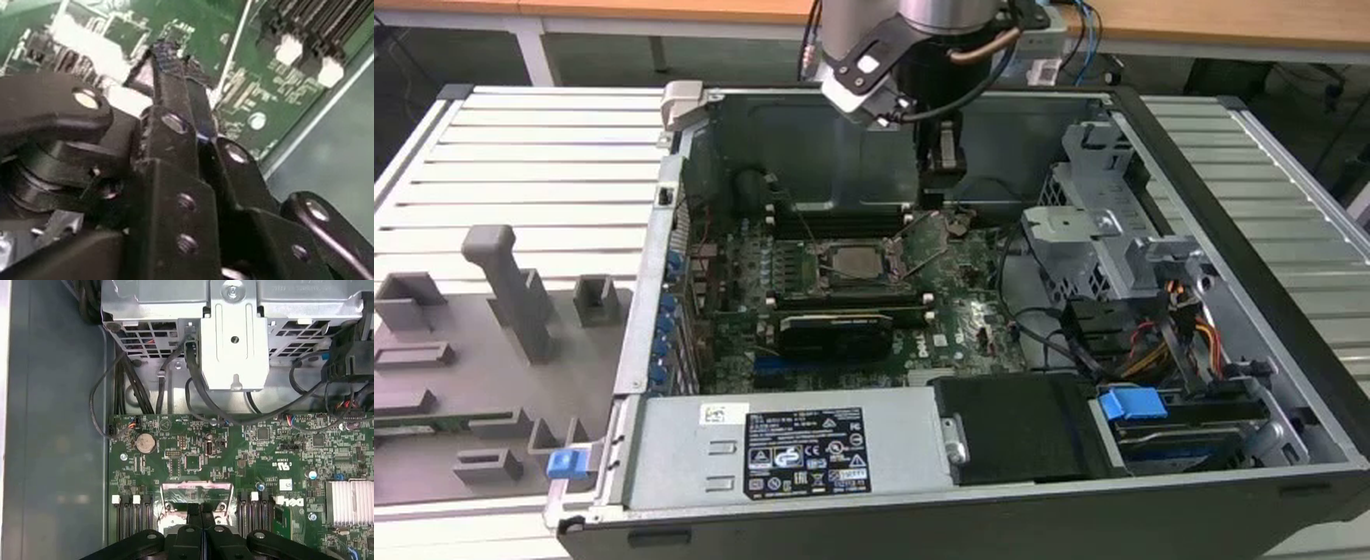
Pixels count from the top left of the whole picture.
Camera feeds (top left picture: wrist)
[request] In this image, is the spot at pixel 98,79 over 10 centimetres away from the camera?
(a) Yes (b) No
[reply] a
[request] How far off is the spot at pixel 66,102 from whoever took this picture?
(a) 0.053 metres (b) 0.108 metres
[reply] b
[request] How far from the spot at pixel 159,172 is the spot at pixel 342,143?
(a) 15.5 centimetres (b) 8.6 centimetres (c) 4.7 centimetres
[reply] a
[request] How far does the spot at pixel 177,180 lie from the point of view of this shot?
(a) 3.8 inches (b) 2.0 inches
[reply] a
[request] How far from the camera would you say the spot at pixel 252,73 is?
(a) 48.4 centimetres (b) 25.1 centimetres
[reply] b
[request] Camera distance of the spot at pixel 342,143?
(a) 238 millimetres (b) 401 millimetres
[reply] a
